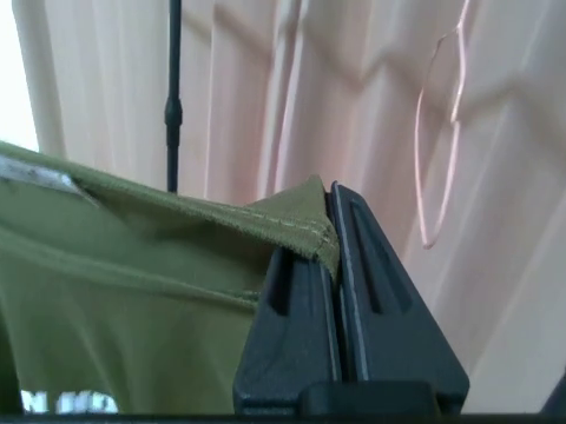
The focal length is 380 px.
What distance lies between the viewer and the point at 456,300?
2.096ft

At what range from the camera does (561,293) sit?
0.54 meters

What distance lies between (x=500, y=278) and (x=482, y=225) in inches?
3.58

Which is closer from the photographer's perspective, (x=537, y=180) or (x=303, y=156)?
(x=537, y=180)

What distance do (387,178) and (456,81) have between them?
0.594ft

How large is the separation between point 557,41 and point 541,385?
0.52 m

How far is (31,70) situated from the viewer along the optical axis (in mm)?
1201

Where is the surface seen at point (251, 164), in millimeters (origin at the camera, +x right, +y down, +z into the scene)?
(-63, -97, 784)

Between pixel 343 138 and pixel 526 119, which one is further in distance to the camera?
pixel 343 138

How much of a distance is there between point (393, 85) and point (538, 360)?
0.49m

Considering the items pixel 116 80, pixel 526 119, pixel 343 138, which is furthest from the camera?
pixel 116 80

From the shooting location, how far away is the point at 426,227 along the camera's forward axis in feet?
2.03

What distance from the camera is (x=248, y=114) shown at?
2.386ft

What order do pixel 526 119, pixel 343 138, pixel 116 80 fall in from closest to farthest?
pixel 526 119
pixel 343 138
pixel 116 80

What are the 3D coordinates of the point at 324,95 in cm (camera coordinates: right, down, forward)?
(6.9, -19.1, 62.5)

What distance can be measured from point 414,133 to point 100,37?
778 mm

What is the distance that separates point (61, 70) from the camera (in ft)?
3.57

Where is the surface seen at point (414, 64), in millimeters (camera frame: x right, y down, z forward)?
(187, -210, 532)

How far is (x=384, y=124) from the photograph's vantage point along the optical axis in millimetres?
603

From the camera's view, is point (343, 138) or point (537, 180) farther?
point (343, 138)

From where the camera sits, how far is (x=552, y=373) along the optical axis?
58.3cm

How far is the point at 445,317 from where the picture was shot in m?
0.67

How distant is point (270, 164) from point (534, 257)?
491 mm
